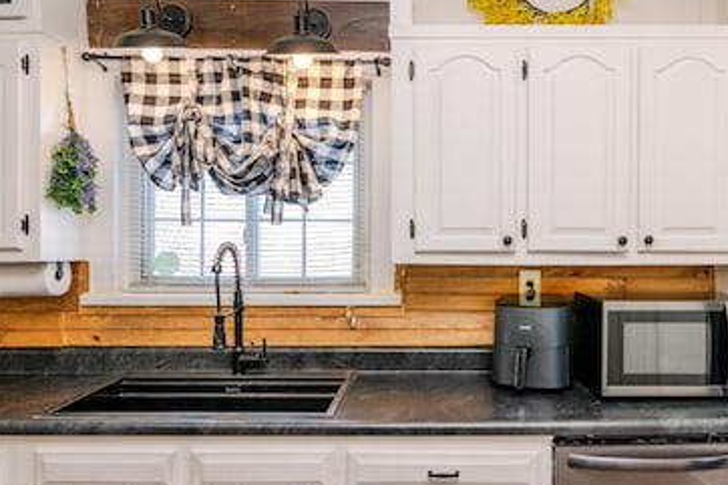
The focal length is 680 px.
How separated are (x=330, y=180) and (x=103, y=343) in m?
1.06

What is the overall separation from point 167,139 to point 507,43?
1276mm

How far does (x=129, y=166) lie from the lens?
9.10ft

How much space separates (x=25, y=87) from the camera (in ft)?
7.80

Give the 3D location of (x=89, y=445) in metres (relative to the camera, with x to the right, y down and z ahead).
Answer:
(-0.77, 0.58, 2.01)

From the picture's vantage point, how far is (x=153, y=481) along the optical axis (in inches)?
78.1

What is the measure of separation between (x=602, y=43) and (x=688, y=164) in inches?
19.2

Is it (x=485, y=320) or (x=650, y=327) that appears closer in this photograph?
(x=650, y=327)

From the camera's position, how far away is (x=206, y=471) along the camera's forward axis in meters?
1.97

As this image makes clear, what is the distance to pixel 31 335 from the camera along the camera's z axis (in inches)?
107

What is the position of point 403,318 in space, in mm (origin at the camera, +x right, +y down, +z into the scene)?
(156, 292, 2571)

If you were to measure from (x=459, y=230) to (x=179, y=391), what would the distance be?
1.18m

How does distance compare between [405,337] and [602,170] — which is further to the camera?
[405,337]

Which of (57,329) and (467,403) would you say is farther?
(57,329)

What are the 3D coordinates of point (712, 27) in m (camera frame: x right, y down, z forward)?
(1.15, -0.71, 2.14)

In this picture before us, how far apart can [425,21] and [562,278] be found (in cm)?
108

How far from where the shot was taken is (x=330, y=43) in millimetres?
2491

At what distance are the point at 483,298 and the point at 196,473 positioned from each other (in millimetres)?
1167

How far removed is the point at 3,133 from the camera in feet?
7.78

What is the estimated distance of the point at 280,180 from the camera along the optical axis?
2.56 metres

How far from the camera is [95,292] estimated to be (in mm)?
2714
